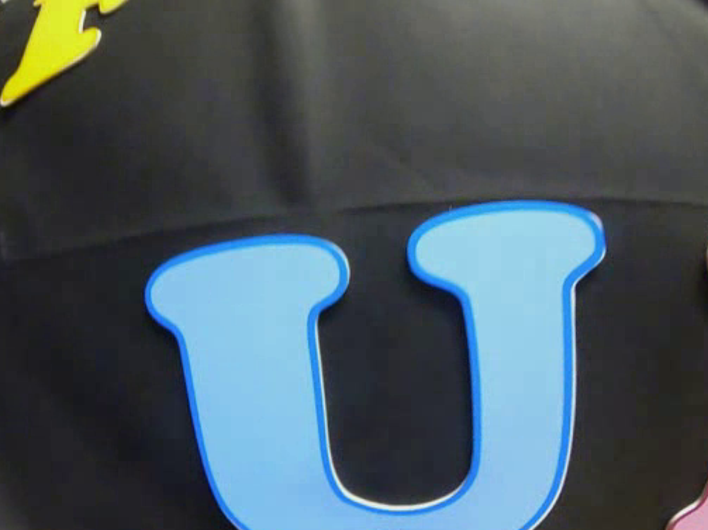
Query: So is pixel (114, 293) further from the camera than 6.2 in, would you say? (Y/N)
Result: Y
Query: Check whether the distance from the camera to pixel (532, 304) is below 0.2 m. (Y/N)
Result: N
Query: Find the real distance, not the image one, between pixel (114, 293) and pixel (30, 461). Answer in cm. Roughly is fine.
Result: Around 28 cm
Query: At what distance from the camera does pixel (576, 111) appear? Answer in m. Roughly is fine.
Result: Around 0.28 m
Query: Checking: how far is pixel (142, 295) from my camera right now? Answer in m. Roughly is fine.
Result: Around 0.34 m
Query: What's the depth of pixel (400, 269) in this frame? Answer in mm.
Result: Around 301 mm
